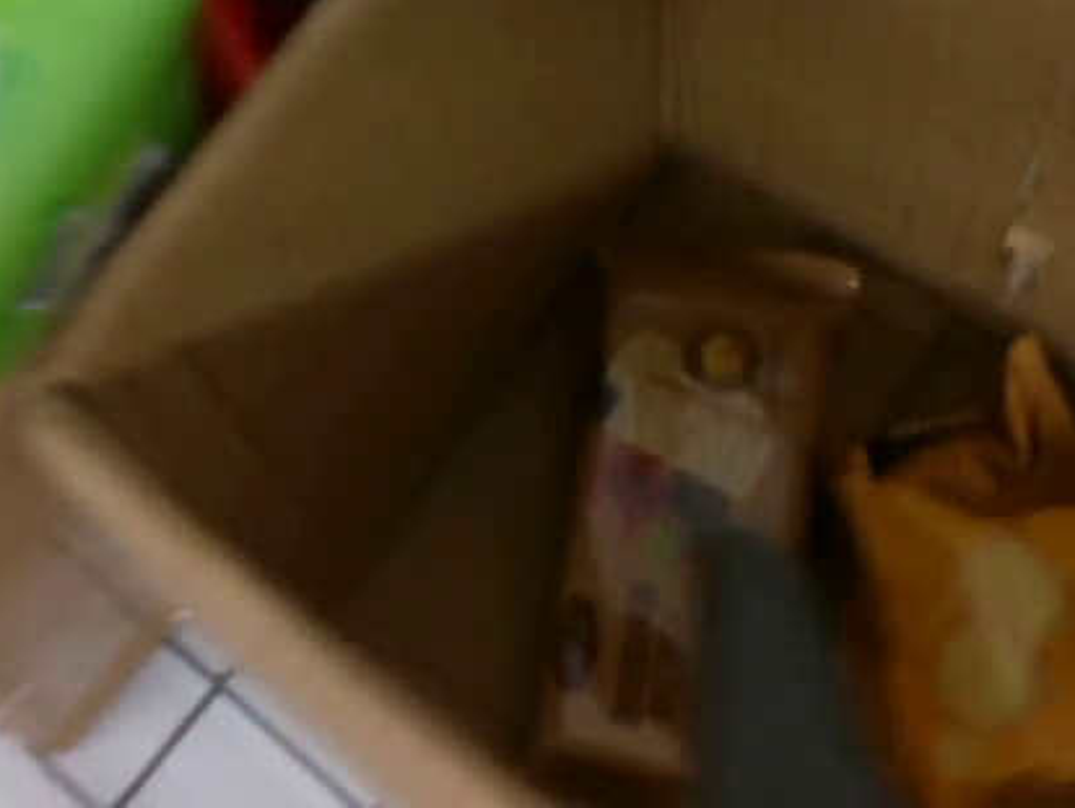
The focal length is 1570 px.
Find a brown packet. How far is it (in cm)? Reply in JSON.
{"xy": [717, 352], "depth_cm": 38.7}
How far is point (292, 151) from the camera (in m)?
0.254
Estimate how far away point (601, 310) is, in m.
0.413
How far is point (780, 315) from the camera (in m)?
0.389
